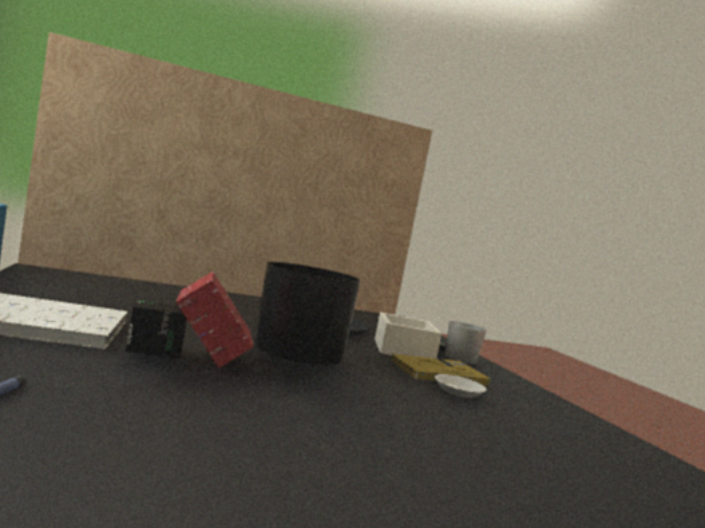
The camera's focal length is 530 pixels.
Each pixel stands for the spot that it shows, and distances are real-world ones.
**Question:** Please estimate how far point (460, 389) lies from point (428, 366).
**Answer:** 3.9 in

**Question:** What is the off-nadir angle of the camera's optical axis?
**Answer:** 86 degrees

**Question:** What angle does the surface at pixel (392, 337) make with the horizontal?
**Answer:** 89 degrees

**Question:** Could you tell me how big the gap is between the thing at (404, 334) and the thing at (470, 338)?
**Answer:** 1.2 in

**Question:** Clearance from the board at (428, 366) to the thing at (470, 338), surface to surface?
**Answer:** 2.0 in

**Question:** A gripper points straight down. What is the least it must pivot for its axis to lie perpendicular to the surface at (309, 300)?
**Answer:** 89 degrees

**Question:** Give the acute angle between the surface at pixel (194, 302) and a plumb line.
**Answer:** 0 degrees

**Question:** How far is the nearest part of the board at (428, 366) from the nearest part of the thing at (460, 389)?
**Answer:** 0.3 in

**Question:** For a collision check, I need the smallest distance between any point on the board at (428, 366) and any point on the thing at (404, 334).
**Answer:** 0.5 in

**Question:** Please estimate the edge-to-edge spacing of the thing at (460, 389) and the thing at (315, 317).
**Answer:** 5.2 in

